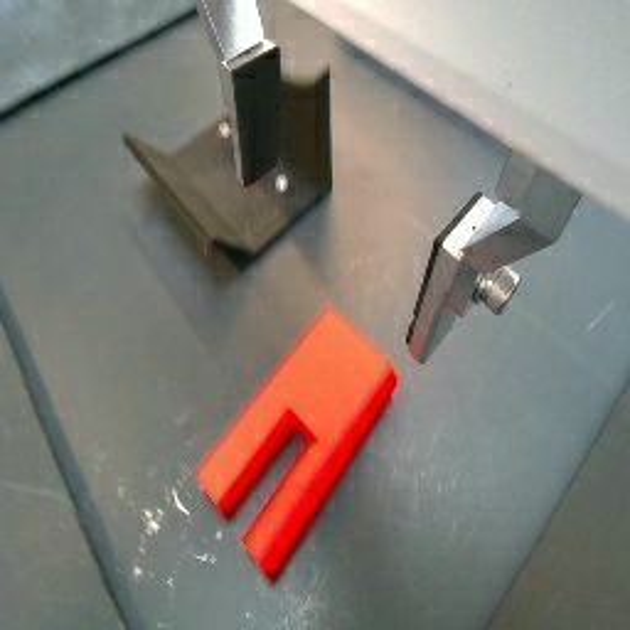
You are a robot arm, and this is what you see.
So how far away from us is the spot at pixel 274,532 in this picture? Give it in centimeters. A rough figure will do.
From where the picture was taken, the spot at pixel 274,532 is about 17 cm away.
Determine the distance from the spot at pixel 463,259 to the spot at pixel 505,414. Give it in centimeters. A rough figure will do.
In the real scene, the spot at pixel 463,259 and the spot at pixel 505,414 are separated by 14 cm, point to point.
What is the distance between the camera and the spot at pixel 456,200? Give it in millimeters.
Looking through the camera, the spot at pixel 456,200 is about 289 mm away.
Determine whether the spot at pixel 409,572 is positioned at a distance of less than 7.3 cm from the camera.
No
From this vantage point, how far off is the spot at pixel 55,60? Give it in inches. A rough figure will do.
From the viewpoint of this photo, the spot at pixel 55,60 is 15 in away.
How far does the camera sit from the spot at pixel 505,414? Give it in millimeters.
Along the camera's viewing axis, the spot at pixel 505,414 is 212 mm out.
